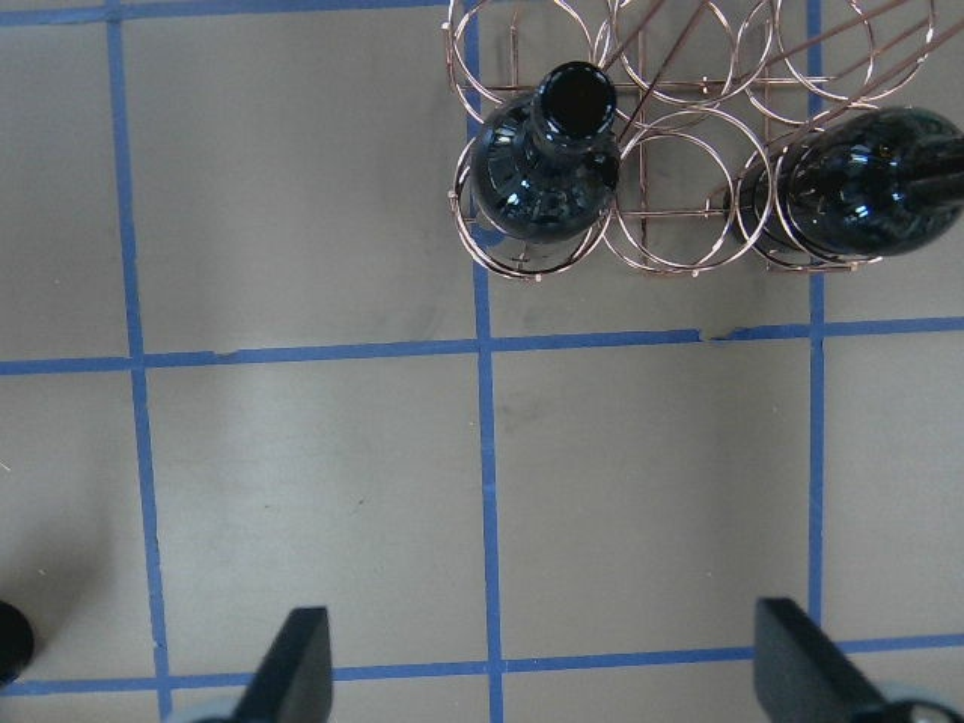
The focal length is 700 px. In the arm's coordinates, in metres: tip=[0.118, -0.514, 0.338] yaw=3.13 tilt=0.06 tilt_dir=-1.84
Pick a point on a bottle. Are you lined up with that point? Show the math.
Bottle: pixel (520, 157)
Spot straight below the gripper: (497, 425)
Gap right in the image: about 0.006 m
Gap up in the image: about 0.142 m
Image right, in the arm's axes = (cos(yaw), sin(yaw)) = (cos(3.13), sin(3.13)) = (-1.000, 0.012)
Image up, in the arm's axes = (-sin(yaw), cos(yaw)) = (-0.012, -1.000)
Move = gap right * image right + gap up * image up = 0.006 * (-1.000, 0.012) + 0.142 * (-0.012, -1.000) = (-0.008, -0.142) m
New position = tip + move = (0.118, -0.514) + (-0.008, -0.142) = (0.110, -0.656) m
Length of the move = sqrt((-0.008)^2 + (-0.142)^2) = 0.142 m
Lined up (within 0.02 m)? 0.142 >= 0.02, so no
